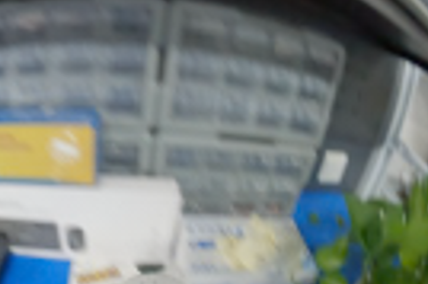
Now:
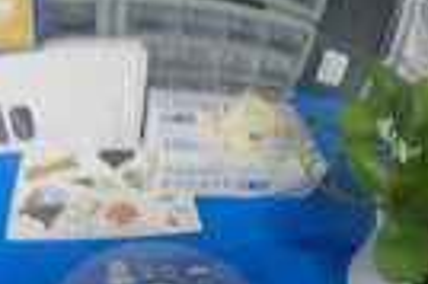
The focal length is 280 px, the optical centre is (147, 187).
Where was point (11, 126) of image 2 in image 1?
[66, 240]
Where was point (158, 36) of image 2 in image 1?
[188, 172]
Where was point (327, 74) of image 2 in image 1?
[328, 173]
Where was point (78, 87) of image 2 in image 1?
[125, 218]
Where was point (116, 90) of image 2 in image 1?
[155, 221]
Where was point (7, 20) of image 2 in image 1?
[71, 162]
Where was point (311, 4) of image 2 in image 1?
[313, 132]
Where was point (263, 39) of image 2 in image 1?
[272, 168]
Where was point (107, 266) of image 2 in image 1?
out of view
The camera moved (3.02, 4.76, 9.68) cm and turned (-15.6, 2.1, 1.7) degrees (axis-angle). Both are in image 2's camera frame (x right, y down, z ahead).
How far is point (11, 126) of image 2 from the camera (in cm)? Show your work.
In image 1: (66, 240)
Lens distortion: too large to triangulate
Estimated depth: about 31.0 cm
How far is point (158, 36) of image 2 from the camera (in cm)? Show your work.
In image 1: (188, 172)
Lens distortion: too large to triangulate
Estimated depth: about 31.0 cm
